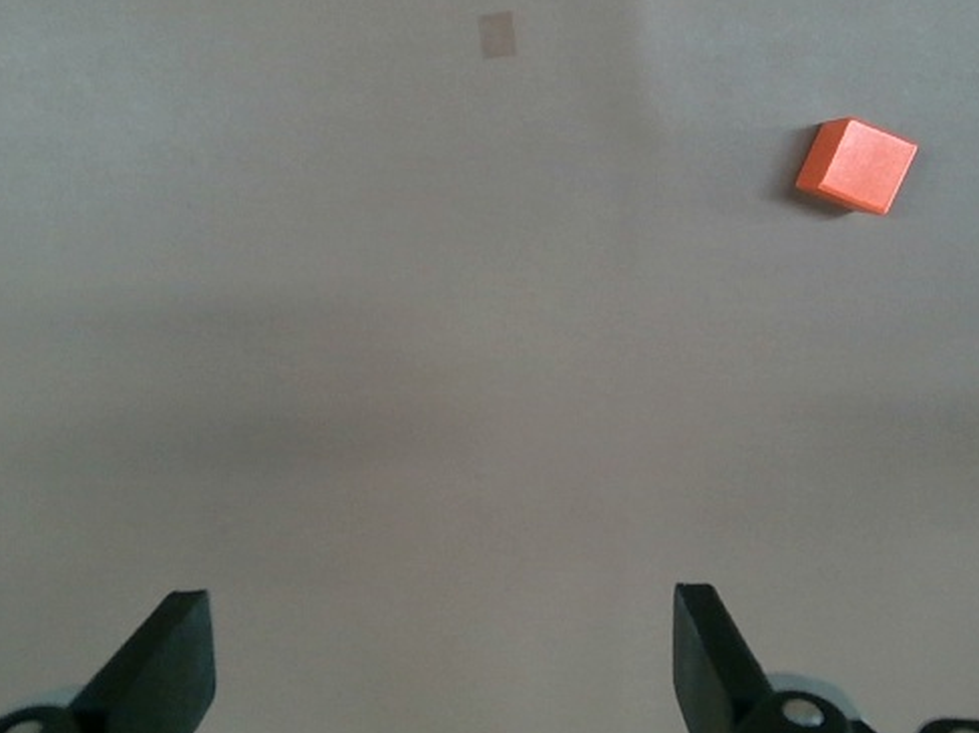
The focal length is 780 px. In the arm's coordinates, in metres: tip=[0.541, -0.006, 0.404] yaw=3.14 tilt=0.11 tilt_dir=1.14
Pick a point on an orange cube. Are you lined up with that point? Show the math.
Orange cube: at (859, 161)
Spot straight below the gripper: (508, 286)
Offset right in the picture: about 0.229 m
Offset up in the picture: about 0.086 m
Picture right, in the arm's axes = (cos(yaw), sin(yaw)) = (cos(3.14), sin(3.14)) = (-1.000, 0.002)
Picture up, in the arm's axes = (-sin(yaw), cos(yaw)) = (-0.002, -1.000)
Move = offset right * picture right + offset up * picture up = 0.229 * (-1.000, 0.002) + 0.086 * (-0.002, -1.000) = (-0.229, -0.086) m
Goal = tip + move = (0.541, -0.006) + (-0.229, -0.086) = (0.312, -0.092) m
Length of the move = sqrt((-0.229)^2 + (-0.086)^2) = 0.245 m
Lined up (within 0.02 m)? 0.245 >= 0.02, so no
